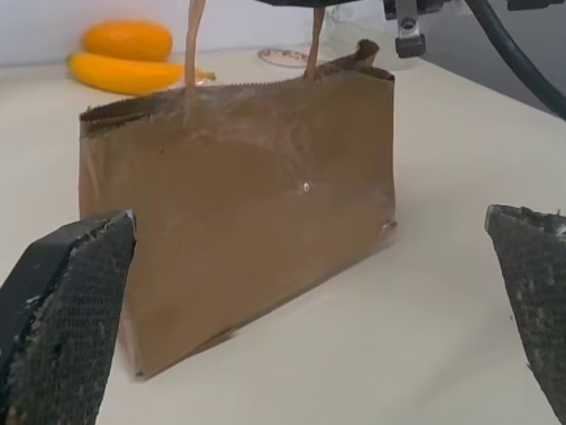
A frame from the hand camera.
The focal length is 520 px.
Input: Distance of pixel x=42, y=341 from camera < 4 cm?
Output: No
Input: please estimate depth for pixel x=330, y=264
[cm] Tell me briefly.
Output: 34.5 cm, roughly.
Input: From where this photo was taken, how far away is pixel x=128, y=88? [cm] Tell me briefly.
Output: Around 58.0 cm.
Input: Quick one: depth of pixel x=348, y=92? [cm] Tell me briefly.
Output: Looks like 31.0 cm.
Input: how much further is pixel x=166, y=317 than pixel x=526, y=266 from the cam
[cm] Tell me briefly.
Output: About 17.4 cm further away.
Input: Pixel x=341, y=122 — depth? [cm] Tell me briefly.
Output: Somewhere near 31.6 cm.
